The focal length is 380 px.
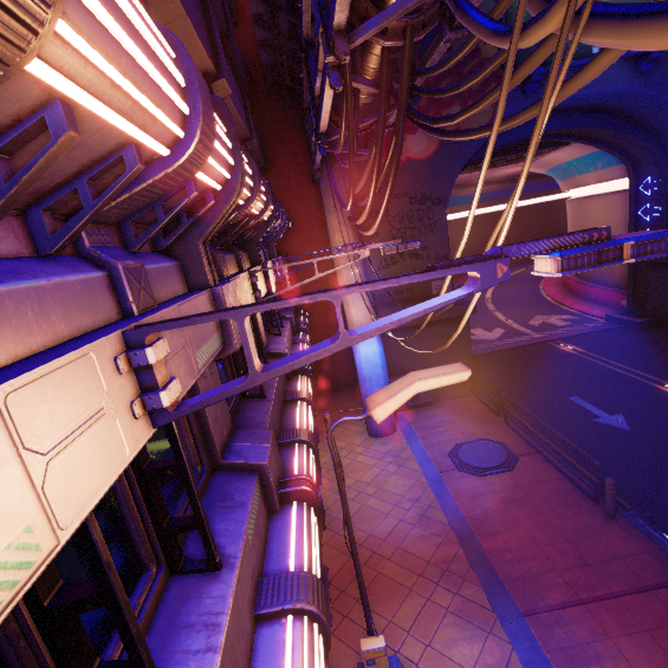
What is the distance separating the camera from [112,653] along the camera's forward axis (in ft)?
8.00

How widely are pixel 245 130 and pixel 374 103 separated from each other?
189 inches

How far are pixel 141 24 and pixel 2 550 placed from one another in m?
2.23

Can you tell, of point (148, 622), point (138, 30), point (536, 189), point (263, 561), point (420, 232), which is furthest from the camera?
point (536, 189)

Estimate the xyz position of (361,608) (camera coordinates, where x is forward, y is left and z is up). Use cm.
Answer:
(837, -61, -615)

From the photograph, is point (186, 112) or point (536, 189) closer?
point (186, 112)

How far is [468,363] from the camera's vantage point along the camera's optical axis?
18.6m

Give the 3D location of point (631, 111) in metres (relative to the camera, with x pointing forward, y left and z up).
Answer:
(18.82, -14.52, 10.82)

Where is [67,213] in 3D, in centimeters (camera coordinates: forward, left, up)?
(255, 180, 81)

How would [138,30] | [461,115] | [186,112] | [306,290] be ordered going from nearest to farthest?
[138,30]
[186,112]
[461,115]
[306,290]

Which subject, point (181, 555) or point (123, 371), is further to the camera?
point (181, 555)

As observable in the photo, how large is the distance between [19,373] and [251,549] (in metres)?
3.12

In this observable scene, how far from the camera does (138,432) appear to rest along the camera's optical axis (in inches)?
83.3

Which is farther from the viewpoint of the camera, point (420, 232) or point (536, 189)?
point (536, 189)

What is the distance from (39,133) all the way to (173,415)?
5.00 feet

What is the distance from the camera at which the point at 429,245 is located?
57.7 feet

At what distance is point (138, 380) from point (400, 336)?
16402mm

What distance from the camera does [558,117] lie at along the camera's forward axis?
19184mm

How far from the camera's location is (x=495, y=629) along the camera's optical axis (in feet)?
24.5

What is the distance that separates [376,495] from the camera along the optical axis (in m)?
11.9

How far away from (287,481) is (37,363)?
418 centimetres

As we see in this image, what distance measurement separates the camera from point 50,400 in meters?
1.50

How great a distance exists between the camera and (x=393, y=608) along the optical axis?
825 centimetres
